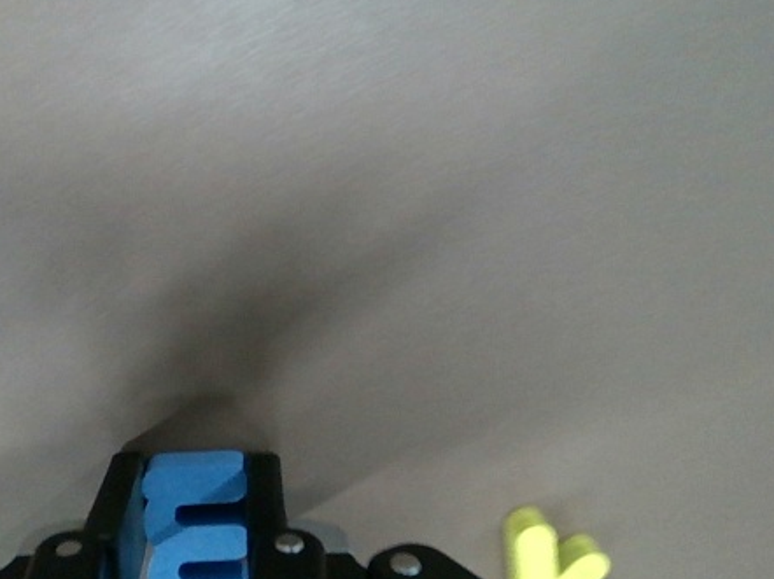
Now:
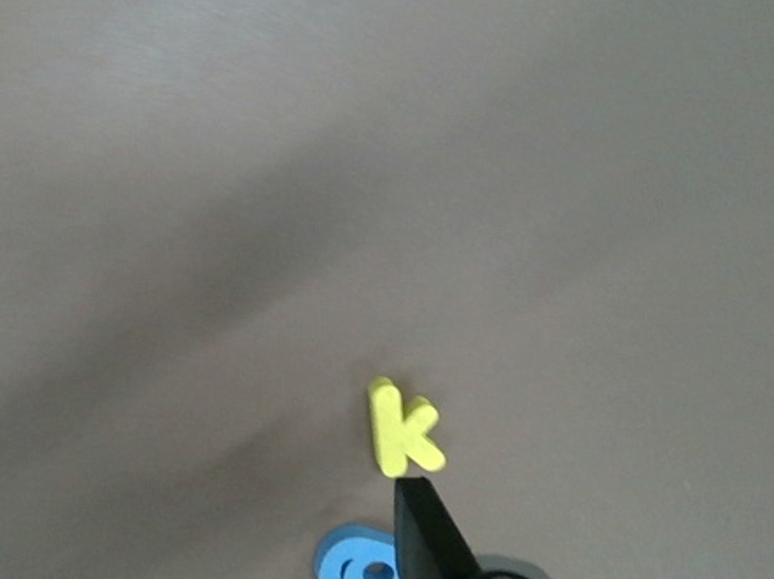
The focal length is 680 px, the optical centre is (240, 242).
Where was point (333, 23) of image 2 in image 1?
[469, 6]
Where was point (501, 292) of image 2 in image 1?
[707, 393]
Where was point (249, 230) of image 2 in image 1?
[341, 305]
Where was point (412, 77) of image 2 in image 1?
[585, 84]
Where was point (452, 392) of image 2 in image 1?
[628, 531]
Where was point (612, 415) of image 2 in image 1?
out of view
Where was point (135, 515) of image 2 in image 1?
out of view
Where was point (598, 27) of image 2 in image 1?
out of view
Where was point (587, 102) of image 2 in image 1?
out of view
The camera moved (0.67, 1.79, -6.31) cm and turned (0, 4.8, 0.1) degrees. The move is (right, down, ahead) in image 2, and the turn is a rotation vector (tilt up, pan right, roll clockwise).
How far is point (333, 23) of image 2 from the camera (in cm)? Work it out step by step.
Match in image 1: (469, 6)
Lens distortion: small
Corrected for the turn = (469, 6) rotated by (0, -4.8, -0.1) degrees = (407, 11)
Disparity in x = 407 − 333 = 74 px
Pixels from centre = 407 − 240 = 167 px
Depth = (focal length × move right − pixels from centre × move ahead) ÷ disparity = (680 × 0.67 − 167 × (-6.31)) ÷ 74 = (455.6 − (-1053.77)) ÷ 74 = 1509.37 ÷ 74 = 20.4 cm
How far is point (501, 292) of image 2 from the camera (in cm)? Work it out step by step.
Match in image 1: (707, 393)
Lens distortion: small
Corrected for the turn = (707, 393) rotated by (0, -4.8, -0.1) degrees = (628, 385)
Disparity in x = 628 − 501 = 127 px
Pixels from centre = 628 − 240 = 388 px
Depth = (focal length × move right − pixels from centre × move ahead) ÷ disparity = (680 × 0.67 − 388 × (-6.31)) ÷ 127 = (455.6 − (-2448.28)) ÷ 127 = 2903.88 ÷ 127 = 22.9 cm
